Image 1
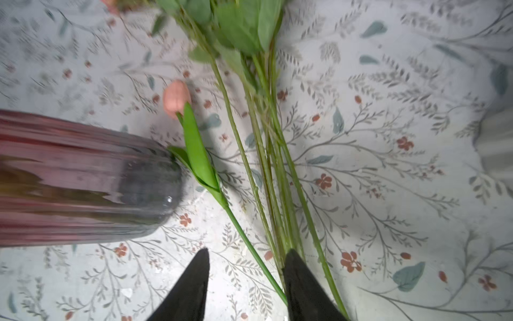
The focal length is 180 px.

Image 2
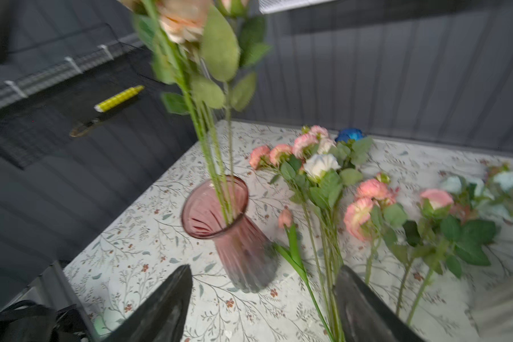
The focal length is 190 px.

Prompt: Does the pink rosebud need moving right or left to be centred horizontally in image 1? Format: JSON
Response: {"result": "right"}

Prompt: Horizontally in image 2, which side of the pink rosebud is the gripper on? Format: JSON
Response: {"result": "left"}

